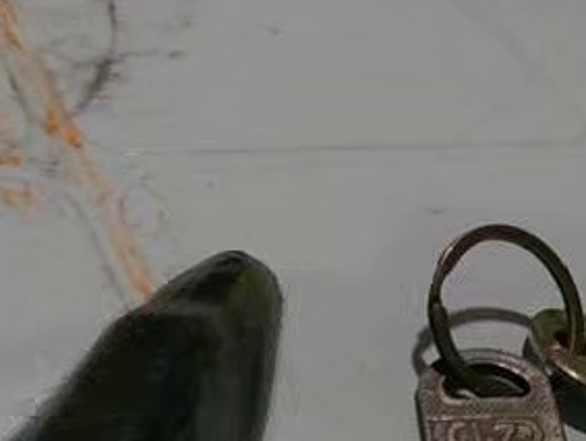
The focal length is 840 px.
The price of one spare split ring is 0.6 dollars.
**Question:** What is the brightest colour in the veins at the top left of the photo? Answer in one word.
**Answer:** Orange

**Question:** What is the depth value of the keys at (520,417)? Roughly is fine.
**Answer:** 11 cm.

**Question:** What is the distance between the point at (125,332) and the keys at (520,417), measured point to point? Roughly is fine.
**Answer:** 6 cm.

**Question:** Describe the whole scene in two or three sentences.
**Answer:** A pale grey, marble-like surface with orange and dark veins at the upper left fills most of the view. A dark, glossy object with a rounded tip reaches in from the bottom left. At the lower right, a metal ring holds a silver-coloured key and a brass-coloured piece, and it casts a shadow on the surface.

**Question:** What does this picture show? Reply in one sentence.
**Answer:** A metal key ring with keys and a dark, rounded-tipped object are seen against a pale grey surface with orange veins.

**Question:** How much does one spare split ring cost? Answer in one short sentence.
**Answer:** One spare split ring costs 0.6 dollars.

